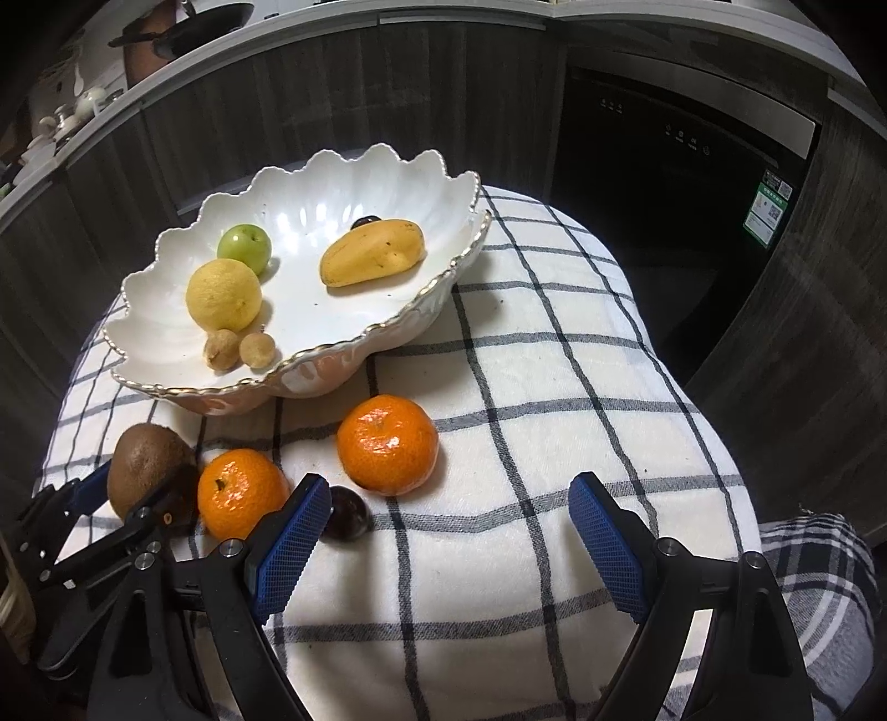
Prompt: Which of the white scalloped bowl seen at x=325, y=331 and the orange seen at x=386, y=441 is at the greater distance from the camera?
Response: the white scalloped bowl

Prompt: Planning a pinch grasp on the orange seen at x=386, y=441: how wide is it? Give it in millimetres. A rough figure will do.
Response: 43 millimetres

Prompt: depth of the small brown fruit seen at x=256, y=349
Give it in millimetres. A rough figure will do.
Response: 181 millimetres

Prompt: Find the distance between the small brown fruit seen at x=256, y=349 and the orange seen at x=386, y=441. Give it in millimetres. A rough figure will do.
Response: 109 millimetres

